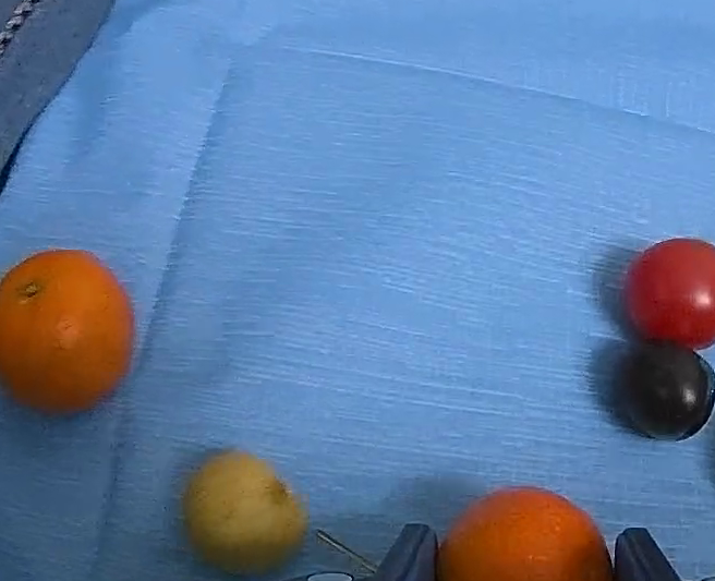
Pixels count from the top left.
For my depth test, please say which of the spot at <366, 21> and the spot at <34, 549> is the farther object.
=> spot at <366, 21>
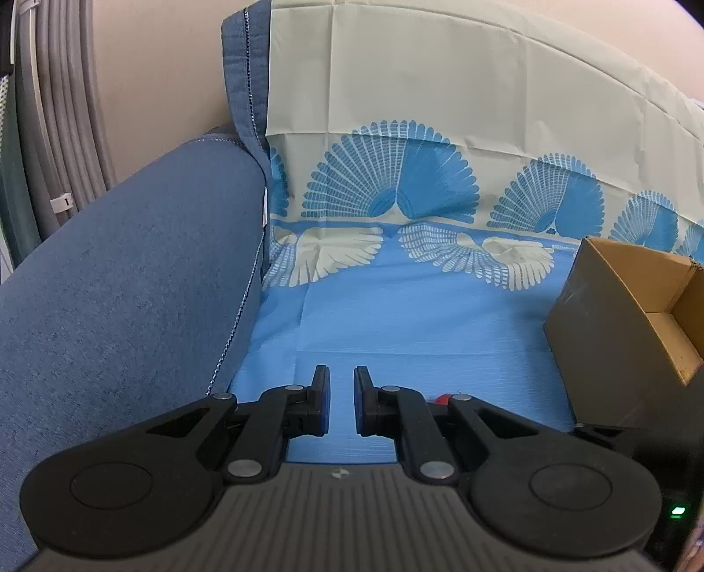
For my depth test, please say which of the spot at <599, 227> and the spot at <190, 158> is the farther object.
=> spot at <599, 227>
